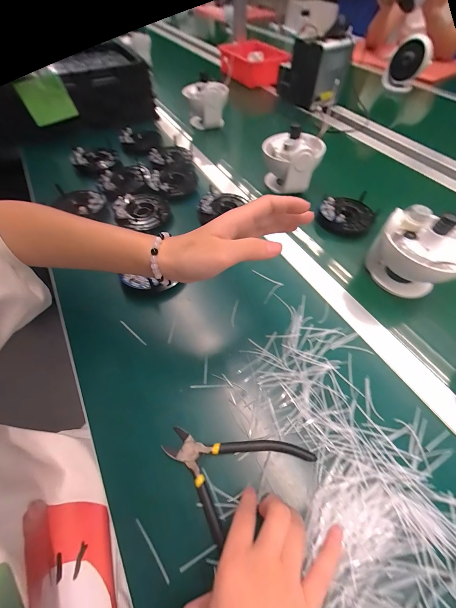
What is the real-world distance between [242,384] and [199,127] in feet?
2.390

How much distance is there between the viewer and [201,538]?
0.224 m

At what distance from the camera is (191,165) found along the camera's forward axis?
53.7 centimetres

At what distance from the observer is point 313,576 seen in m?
0.171

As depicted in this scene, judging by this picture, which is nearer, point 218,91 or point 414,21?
point 218,91

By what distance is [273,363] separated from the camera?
1.021 ft

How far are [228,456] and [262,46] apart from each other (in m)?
1.422

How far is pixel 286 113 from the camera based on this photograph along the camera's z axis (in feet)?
3.083

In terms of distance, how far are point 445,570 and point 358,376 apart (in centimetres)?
16.9

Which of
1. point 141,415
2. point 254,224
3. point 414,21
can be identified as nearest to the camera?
point 254,224

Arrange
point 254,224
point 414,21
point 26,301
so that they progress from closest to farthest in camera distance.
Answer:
1. point 254,224
2. point 26,301
3. point 414,21

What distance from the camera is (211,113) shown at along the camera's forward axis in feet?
2.212

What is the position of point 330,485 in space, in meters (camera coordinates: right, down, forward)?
(0.100, 0.179, 0.242)

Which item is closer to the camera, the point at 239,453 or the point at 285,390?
the point at 239,453

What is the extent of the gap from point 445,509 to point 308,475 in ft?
0.424

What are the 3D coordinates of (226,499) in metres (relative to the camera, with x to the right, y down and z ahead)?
(-0.001, 0.188, 0.237)

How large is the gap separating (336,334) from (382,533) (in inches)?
7.93

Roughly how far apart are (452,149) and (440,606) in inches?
85.31

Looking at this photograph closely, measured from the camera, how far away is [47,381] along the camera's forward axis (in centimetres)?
35.0

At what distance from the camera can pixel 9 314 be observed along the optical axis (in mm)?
232

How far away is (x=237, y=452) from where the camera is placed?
0.259 meters

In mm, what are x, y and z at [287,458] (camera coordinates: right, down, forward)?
(63, 162, 258)

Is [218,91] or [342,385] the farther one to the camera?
[218,91]
